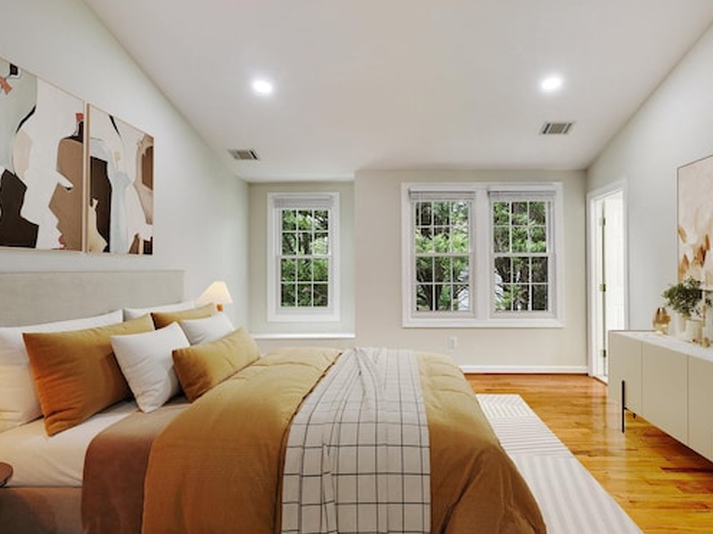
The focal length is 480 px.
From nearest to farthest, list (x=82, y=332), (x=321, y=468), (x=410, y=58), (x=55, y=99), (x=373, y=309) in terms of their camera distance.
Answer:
1. (x=321, y=468)
2. (x=82, y=332)
3. (x=55, y=99)
4. (x=410, y=58)
5. (x=373, y=309)

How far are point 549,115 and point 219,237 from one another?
3462 mm

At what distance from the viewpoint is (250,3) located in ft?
10.6

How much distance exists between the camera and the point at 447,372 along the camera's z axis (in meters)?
2.69

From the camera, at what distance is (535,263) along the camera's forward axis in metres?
5.36

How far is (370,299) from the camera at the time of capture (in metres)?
5.44

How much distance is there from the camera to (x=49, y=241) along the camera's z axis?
282 cm

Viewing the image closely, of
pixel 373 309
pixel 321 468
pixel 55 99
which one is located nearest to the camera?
pixel 321 468

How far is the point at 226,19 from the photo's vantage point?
3357 millimetres

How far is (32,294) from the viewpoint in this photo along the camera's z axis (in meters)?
2.54

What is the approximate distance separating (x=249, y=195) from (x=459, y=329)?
3.03 meters

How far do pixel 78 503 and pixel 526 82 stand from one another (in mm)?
3959

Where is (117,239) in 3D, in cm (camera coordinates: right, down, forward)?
(-159, -19, 338)

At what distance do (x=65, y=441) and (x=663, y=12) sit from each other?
13.7 ft

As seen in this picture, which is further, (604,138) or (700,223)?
(604,138)

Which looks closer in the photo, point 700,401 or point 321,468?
point 321,468

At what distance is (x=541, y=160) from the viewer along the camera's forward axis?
510 cm

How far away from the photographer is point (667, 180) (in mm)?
3660

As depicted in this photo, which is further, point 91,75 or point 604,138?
point 604,138

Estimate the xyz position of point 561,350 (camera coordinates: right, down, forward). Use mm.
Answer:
(2309, 946, 5245)

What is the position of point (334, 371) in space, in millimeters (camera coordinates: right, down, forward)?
(-118, 583, 2714)

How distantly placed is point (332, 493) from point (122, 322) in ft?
5.55

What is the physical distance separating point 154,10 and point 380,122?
1997mm
